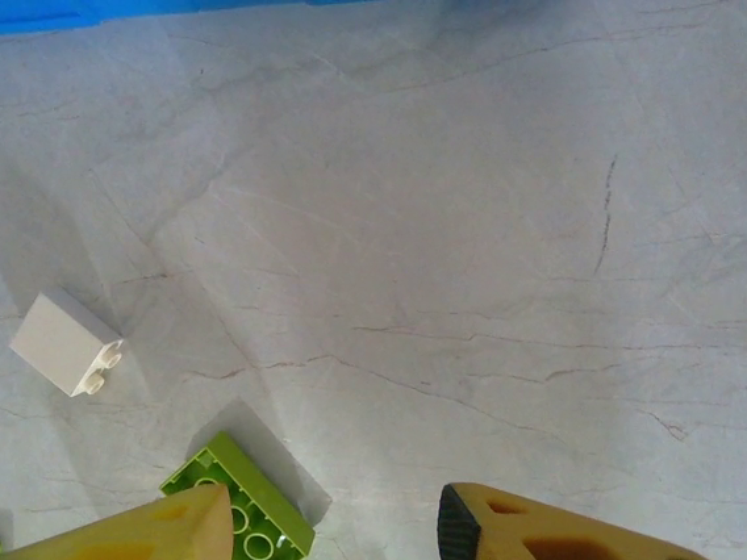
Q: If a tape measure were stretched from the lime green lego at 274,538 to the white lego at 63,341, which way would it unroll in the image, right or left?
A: left
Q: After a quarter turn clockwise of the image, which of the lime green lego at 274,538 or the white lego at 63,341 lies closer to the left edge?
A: the lime green lego
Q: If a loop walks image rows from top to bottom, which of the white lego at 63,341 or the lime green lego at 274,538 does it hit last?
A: the lime green lego
